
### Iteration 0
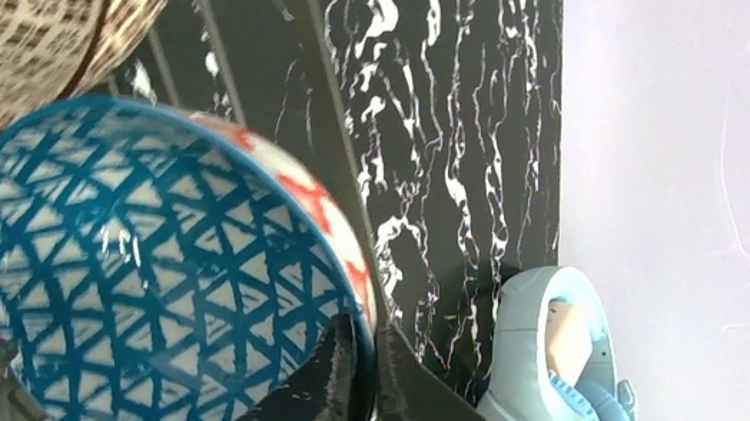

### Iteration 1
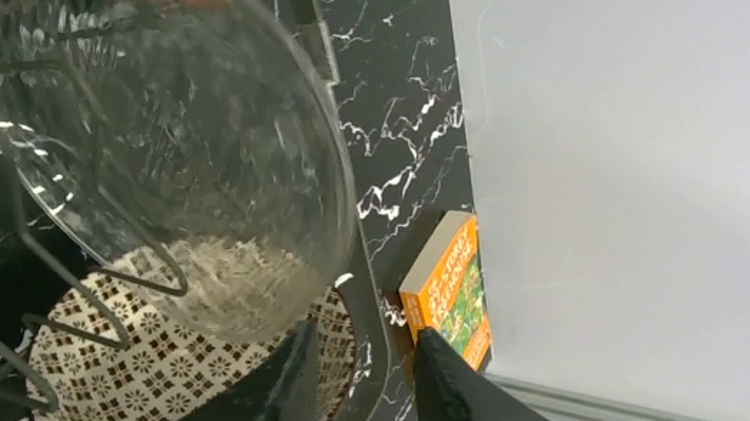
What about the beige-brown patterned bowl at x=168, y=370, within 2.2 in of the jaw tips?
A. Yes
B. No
B
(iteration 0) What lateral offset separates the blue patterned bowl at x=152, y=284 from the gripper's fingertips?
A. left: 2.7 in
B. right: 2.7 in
A
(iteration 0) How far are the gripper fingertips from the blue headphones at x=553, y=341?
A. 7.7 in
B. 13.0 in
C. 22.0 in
B
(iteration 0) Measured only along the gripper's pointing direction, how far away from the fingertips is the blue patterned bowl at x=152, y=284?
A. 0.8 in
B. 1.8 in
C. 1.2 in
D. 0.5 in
C
